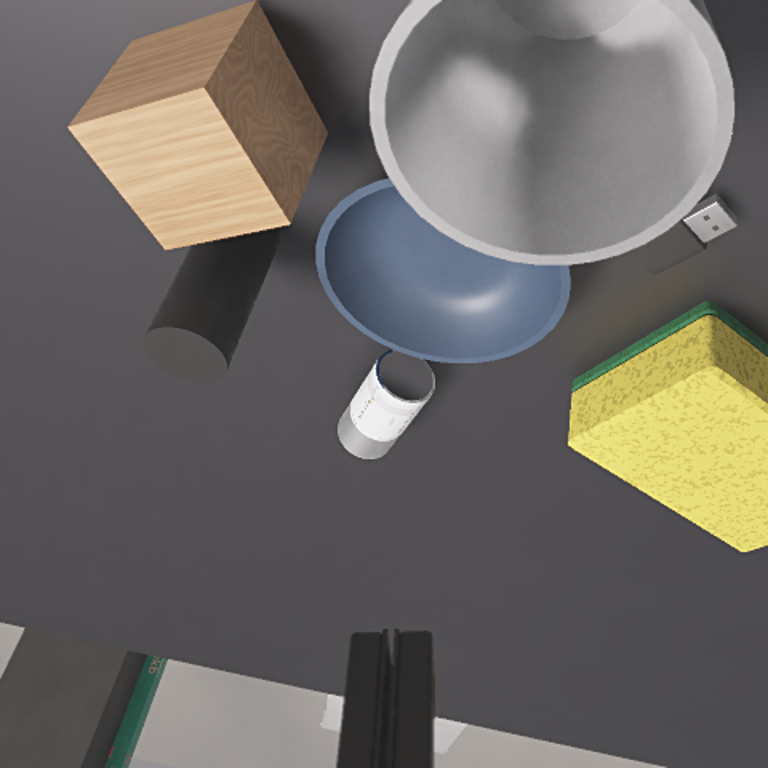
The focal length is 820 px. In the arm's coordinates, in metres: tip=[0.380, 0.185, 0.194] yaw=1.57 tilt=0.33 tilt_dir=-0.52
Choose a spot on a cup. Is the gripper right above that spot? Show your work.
Cup: pixel (552, 120)
Spot straight below the gripper: (518, 16)
Offset right in the picture ≈ 0.012 m
Offset up in the picture ≈ -0.010 m
Picture right, in the arm's axes = (cos(yaw), sin(yaw)) = (cos(1.57), sin(1.57)) = (0.001, 1.000)
Picture up, in the arm's axes = (-sin(yaw), cos(yaw)) = (-1.000, 0.001)
Move = offset right × picture right + offset up × picture up = 0.012 × (0.001, 1.000) + (-0.010) × (-1.000, 0.001) = (0.010, 0.012) m
Target = tip + move = (0.380, 0.185) + (0.010, 0.012) = (0.390, 0.197) m
Length of the move = √(0.010² + 0.012²) = 0.016 m
Lined up (within 0.02 m)? 0.016 < 0.02, so yes
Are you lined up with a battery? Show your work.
Battery: pixel (386, 404)
Spot straight below the gripper: (518, 16)
Offset right in the picture ≈ -0.044 m
Offset up in the picture ≈ -0.151 m
Picture right, in the arm's axes = (cos(yaw), sin(yaw)) = (cos(1.57), sin(1.57)) = (0.001, 1.000)
Picture up, in the arm's axes = (-sin(yaw), cos(yaw)) = (-1.000, 0.001)
Move = offset right × picture right + offset up × picture up = -0.044 × (0.001, 1.000) + (-0.151) × (-1.000, 0.001) = (0.151, -0.044) m
Target = tip + move = (0.380, 0.185) + (0.151, -0.044) = (0.531, 0.141) m
Length of the move = √(0.151² + (-0.044)²) = 0.157 m
Lined up (within 0.02 m)? 0.157 ≥ 0.02, so no
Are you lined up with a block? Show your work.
Block: pixel (205, 128)
Spot straight below the gripper: (518, 16)
Offset right in the picture ≈ -0.077 m
Offset up in the picture ≈ -0.013 m
Picture right, in the arm's axes = (cos(yaw), sin(yaw)) = (cos(1.57), sin(1.57)) = (0.001, 1.000)
Picture up, in the arm's axes = (-sin(yaw), cos(yaw)) = (-1.000, 0.001)
Move = offset right × picture right + offset up × picture up = -0.077 × (0.001, 1.000) + (-0.013) × (-1.000, 0.001) = (0.013, -0.077) m
Target = tip + move = (0.380, 0.185) + (0.013, -0.077) = (0.393, 0.108) m
Length of the move = √(0.013² + (-0.077)²) = 0.078 m
Lined up (within 0.02 m)? 0.078 ≥ 0.02, so no
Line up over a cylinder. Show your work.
Cylinder: pixel (210, 306)
Spot straight below the gripper: (518, 16)
Offset right in the picture ≈ -0.090 m
Offset up in the picture ≈ -0.075 m
Picture right, in the arm's axes = (cos(yaw), sin(yaw)) = (cos(1.57), sin(1.57)) = (0.001, 1.000)
Picture up, in the arm's axes = (-sin(yaw), cos(yaw)) = (-1.000, 0.001)
Move = offset right × picture right + offset up × picture up = -0.090 × (0.001, 1.000) + (-0.075) × (-1.000, 0.001) = (0.075, -0.090) m
Target = tip + move = (0.380, 0.185) + (0.075, -0.090) = (0.455, 0.095) m
Length of the move = √(0.075² + (-0.090)²) = 0.117 m
Already lined up (within 0.02 m)? 0.117 ≥ 0.02, so no
